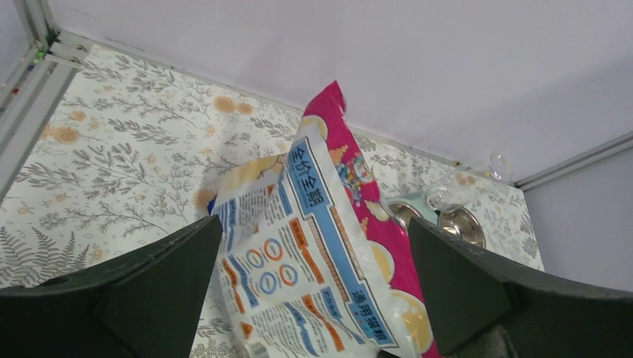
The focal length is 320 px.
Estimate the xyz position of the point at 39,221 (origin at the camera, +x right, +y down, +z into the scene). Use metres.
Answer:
(-0.369, 0.051, 0.420)

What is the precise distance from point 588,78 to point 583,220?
0.386 m

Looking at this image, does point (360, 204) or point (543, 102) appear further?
point (543, 102)

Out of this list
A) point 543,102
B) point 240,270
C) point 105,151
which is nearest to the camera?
point 240,270

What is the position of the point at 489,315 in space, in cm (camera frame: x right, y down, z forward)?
(4.3, 3.4, 8.0)

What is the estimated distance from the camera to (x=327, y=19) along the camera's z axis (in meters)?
0.516

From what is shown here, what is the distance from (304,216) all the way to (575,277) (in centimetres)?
83.6

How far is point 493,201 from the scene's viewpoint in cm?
85.8

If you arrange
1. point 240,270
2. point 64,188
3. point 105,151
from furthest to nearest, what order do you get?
point 105,151
point 64,188
point 240,270

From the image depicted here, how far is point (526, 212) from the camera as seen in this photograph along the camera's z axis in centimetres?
90.3

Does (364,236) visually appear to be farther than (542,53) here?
No

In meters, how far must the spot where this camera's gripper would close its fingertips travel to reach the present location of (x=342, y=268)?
0.156

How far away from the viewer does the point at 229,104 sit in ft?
2.055

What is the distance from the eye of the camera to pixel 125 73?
55.9 centimetres

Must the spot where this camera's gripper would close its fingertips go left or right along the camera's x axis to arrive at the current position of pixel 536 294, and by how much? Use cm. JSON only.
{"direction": "right", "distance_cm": 4.5}

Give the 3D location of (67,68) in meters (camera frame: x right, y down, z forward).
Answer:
(-0.415, -0.188, 0.526)

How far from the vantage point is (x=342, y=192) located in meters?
0.287

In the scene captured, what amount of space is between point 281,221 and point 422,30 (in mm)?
411

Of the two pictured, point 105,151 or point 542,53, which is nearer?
point 105,151

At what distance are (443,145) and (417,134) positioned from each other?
0.285 ft

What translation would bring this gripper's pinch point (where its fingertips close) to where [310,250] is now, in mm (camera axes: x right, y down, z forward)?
(-5, 47, 159)

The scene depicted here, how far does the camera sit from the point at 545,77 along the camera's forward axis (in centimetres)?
60.5

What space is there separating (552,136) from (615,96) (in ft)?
0.462

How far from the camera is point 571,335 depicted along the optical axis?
55mm

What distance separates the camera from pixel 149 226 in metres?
0.474

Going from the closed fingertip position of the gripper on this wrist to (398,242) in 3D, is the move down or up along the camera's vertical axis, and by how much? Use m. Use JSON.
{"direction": "down", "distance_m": 0.035}

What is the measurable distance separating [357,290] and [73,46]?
0.623m
